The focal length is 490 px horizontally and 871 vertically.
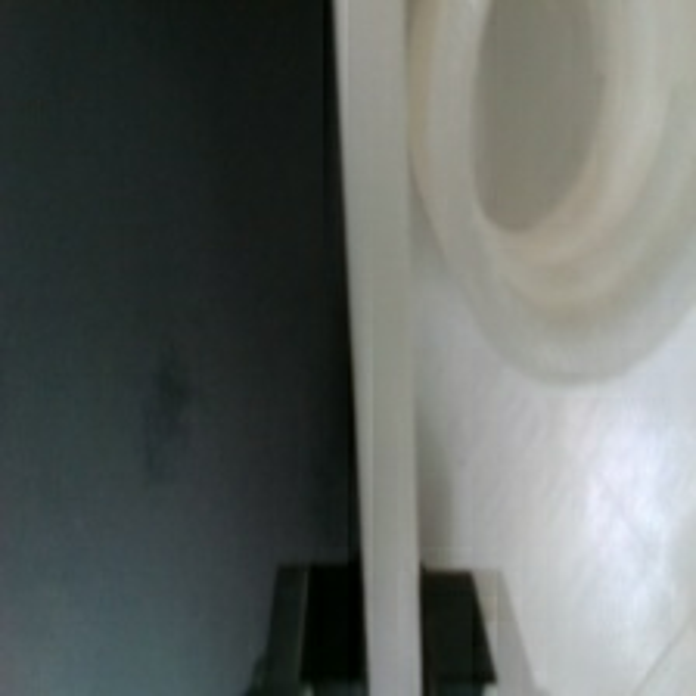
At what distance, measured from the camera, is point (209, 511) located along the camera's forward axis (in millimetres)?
92

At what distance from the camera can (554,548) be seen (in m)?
0.097

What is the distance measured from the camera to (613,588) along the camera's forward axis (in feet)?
0.321

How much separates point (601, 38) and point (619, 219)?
0.017 meters

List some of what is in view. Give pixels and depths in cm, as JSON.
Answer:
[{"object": "round socket", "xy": [576, 187], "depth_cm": 8.3}]

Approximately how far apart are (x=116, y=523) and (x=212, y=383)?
0.083 feet

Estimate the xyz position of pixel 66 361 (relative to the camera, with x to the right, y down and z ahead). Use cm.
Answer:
(-5.0, 0.2, 8.6)

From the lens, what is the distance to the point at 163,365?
3.40 inches

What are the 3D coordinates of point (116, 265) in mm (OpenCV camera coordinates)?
(-40, -7, 83)

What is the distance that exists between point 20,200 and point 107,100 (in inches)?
0.71

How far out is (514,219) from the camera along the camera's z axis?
94mm

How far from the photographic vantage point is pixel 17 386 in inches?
3.41

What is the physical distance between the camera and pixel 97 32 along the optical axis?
0.248 ft

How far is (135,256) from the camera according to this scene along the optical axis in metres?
0.083

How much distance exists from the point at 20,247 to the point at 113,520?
31mm
